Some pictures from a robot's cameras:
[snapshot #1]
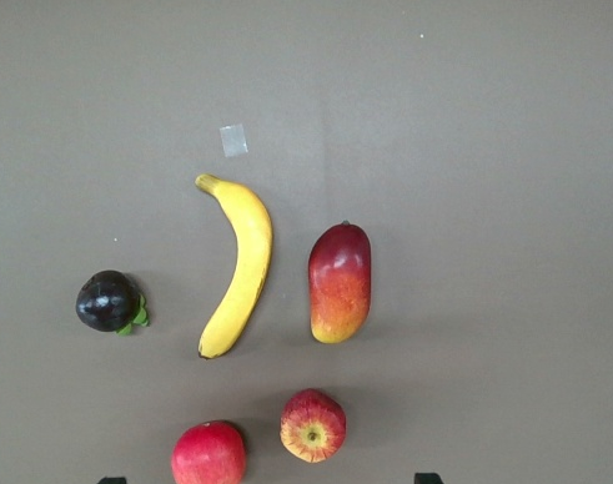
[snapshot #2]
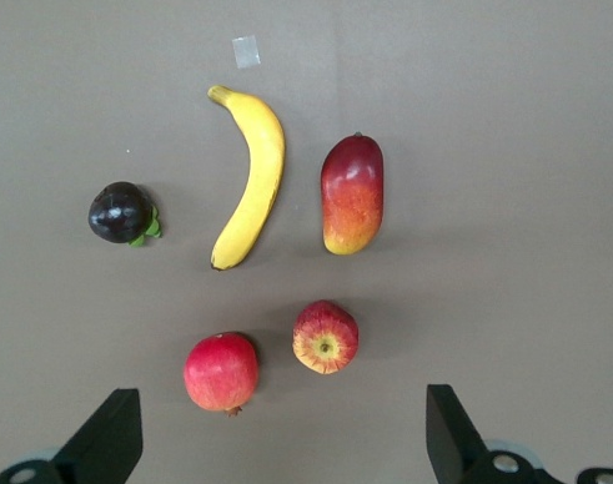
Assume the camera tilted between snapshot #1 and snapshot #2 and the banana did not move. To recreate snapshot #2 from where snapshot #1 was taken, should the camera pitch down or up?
down
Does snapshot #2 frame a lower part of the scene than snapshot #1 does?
yes
